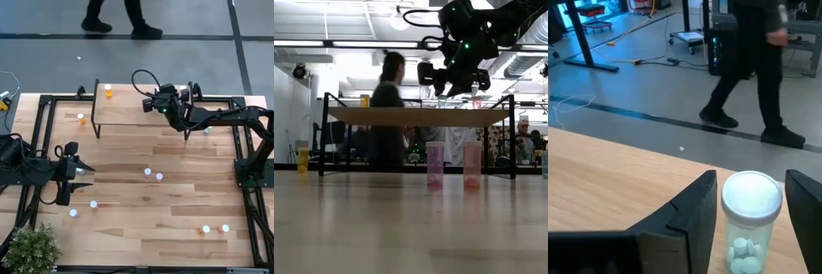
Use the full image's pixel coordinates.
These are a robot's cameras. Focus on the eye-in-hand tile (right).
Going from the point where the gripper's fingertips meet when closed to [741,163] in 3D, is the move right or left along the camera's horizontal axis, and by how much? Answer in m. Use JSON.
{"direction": "right", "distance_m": 0.340}

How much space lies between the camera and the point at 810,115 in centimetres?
194.8

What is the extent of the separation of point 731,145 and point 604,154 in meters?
1.58

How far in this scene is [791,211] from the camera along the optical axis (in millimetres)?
91

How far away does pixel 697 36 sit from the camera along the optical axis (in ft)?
11.21

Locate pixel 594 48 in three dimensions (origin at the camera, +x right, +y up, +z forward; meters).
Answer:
(-1.191, 1.201, 3.607)

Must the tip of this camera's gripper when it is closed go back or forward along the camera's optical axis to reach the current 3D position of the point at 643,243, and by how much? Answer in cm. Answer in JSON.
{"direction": "back", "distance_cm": 6.7}

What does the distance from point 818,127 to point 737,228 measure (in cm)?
200.4

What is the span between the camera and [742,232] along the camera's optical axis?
0.345ft

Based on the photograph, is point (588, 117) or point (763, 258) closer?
point (763, 258)

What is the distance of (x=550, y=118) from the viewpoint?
2.27 meters

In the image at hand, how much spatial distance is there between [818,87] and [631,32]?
3048 mm

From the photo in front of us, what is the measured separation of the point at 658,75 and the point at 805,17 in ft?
6.00

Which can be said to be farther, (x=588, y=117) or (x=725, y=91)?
(x=588, y=117)

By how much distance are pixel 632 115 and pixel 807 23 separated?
205.5 cm

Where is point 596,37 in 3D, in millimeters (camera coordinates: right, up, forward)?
(-1281, 1471, 3939)

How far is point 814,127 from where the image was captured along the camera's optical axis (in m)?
1.82

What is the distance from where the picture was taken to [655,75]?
283.0 centimetres

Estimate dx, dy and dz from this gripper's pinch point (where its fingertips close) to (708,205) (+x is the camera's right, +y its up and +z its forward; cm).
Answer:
(-2.3, -0.4, -2.3)

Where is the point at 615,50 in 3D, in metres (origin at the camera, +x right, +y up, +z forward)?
(-0.899, 1.171, 3.529)

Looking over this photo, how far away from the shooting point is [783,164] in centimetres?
154.2

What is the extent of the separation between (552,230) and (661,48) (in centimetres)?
357.2

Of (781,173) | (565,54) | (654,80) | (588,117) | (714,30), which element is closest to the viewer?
(781,173)

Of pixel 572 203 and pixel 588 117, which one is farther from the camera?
pixel 588 117

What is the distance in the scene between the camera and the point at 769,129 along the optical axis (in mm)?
1680

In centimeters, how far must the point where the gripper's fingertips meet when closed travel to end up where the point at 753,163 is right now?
154.3

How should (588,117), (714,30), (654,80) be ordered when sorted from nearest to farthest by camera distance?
(588,117) < (714,30) < (654,80)
